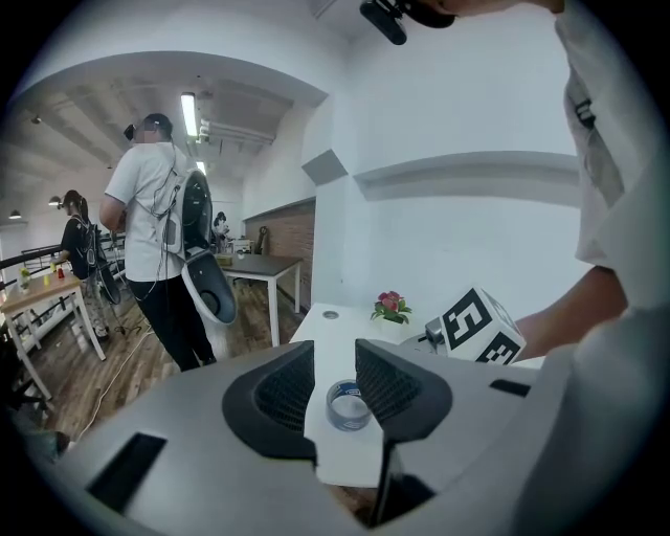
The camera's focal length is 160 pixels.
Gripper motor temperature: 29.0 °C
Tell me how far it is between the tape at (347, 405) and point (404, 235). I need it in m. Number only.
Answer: 0.90
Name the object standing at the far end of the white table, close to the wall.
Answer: It is a small potted plant with pink-red flowers and green leaves.
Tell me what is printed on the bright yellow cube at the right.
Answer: The cube at the right is white rather than yellow, and it has black-and-white square marker patterns on it.
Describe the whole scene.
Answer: A gripper with dark, textured fingers points at a white table holding a round, ring-like object and a flower pot. An arm reaches in from the right beside a white cube with black marker patterns. Behind, several people, some wearing backpack-like gear, stand in a bright room with white walls, a wooden floor and other tables.
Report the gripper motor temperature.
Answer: 29.0 °C
